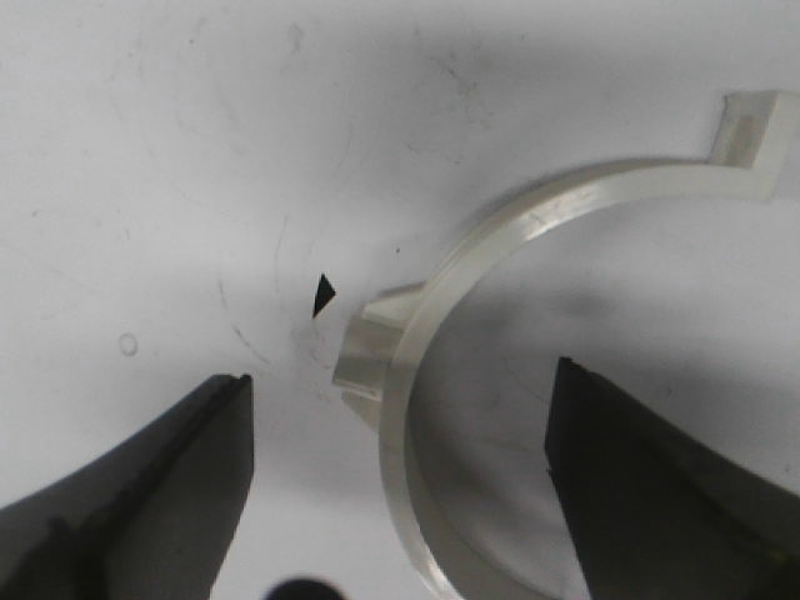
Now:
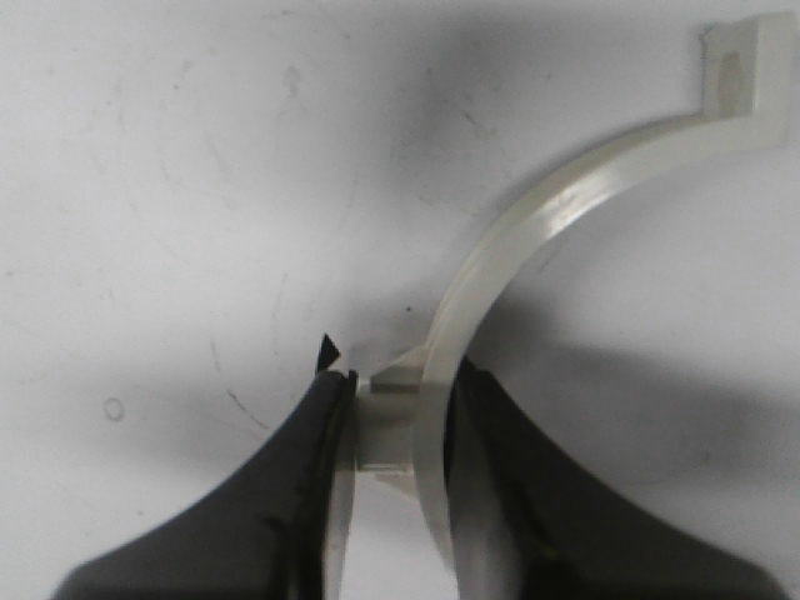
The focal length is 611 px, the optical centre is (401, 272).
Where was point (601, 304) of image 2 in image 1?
[572, 245]
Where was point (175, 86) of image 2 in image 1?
[190, 44]
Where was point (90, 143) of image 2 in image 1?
[112, 95]
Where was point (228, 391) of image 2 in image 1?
[232, 327]
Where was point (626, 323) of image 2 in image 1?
[595, 263]
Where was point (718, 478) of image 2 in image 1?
[679, 408]
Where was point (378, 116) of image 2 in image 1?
[371, 72]
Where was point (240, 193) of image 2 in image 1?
[246, 141]
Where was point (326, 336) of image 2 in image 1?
[323, 276]
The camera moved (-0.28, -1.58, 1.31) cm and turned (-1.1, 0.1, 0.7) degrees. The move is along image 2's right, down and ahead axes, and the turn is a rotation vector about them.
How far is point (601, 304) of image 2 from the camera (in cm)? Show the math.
Same point in image 1: (572, 245)
Lens distortion: small
Without the rotation = (572, 245) rotated by (1.1, -0.1, -0.7) degrees = (571, 231)
Parallax in y = 231 - 304 = -73 px
Pixels from centre = 231 - 272 = -41 px
Depth = (focal length · move down - pixels from centre · move ahead) / parallax = (611 · (-1.58) - (-41) · 1.31) / (-73) = (-965.38 - (-53.71)) / (-73) = -911.67 / (-73) = 12.5 cm
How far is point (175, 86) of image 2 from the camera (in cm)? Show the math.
Same point in image 1: (190, 44)
Lens distortion: small
Without the rotation = (190, 44) rotated by (1.1, -0.1, -0.7) degrees = (184, 33)
Parallax in y = 33 - 86 = -53 px
Pixels from centre = 33 - 272 = -239 px
Depth = (focal length · move down - pixels from centre · move ahead) / parallax = (611 · (-1.58) - (-239) · 1.31) / (-53) = (-965.38 - (-313.09)) / (-53) = -652.29 / (-53) = 12.3 cm
